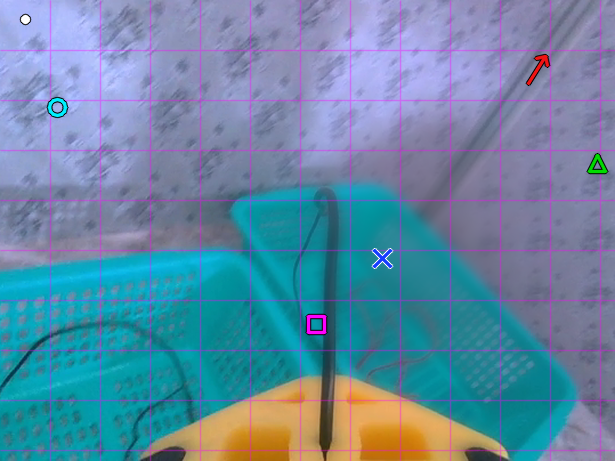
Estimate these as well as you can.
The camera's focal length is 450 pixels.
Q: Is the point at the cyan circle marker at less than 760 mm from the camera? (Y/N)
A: Y
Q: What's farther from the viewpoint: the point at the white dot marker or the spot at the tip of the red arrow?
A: It's the spot at the tip of the red arrow.
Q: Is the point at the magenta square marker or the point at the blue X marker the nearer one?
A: That would be the point at the magenta square marker.
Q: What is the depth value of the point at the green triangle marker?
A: About 647 mm from the camera.
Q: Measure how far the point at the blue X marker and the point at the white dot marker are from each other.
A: I'd say 465 mm.
